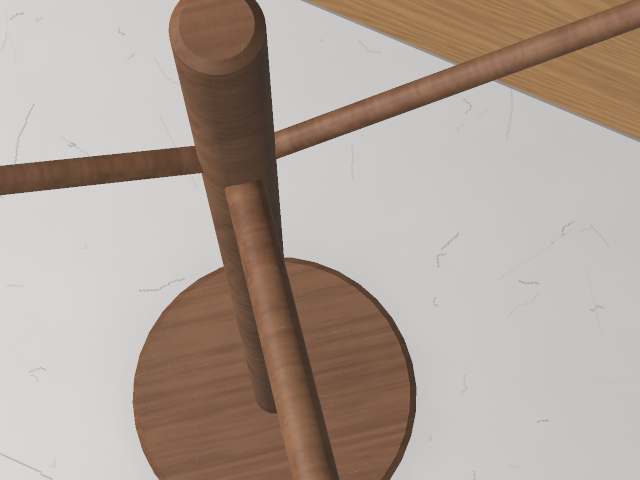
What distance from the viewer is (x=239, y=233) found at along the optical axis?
35.3 centimetres

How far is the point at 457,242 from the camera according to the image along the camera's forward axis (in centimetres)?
74.7

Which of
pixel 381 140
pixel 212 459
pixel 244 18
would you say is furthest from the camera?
pixel 381 140

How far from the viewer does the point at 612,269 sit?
744mm

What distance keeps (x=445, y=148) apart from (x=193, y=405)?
0.554 ft

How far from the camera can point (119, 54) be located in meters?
0.768

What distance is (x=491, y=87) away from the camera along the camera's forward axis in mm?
765

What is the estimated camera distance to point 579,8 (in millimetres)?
1626

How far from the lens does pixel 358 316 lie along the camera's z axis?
0.724 m

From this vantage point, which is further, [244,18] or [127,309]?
[127,309]

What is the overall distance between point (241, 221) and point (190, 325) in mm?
373

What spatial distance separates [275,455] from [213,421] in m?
0.031

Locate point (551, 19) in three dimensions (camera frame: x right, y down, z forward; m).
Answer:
(0.232, -0.221, 1.623)

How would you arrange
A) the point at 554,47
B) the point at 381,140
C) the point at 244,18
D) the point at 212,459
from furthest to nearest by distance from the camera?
the point at 381,140 > the point at 212,459 > the point at 554,47 > the point at 244,18

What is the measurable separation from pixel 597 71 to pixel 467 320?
0.920 meters

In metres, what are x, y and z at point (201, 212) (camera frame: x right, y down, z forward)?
(-0.055, -0.013, 0.750)

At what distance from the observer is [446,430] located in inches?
28.56

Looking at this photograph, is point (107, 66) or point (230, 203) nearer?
point (230, 203)

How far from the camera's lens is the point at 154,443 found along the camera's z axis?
27.94 inches

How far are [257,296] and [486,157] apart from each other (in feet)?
1.399

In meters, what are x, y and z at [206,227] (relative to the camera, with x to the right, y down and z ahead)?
(-0.052, -0.006, 0.748)

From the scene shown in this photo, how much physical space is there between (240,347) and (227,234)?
31.8 cm
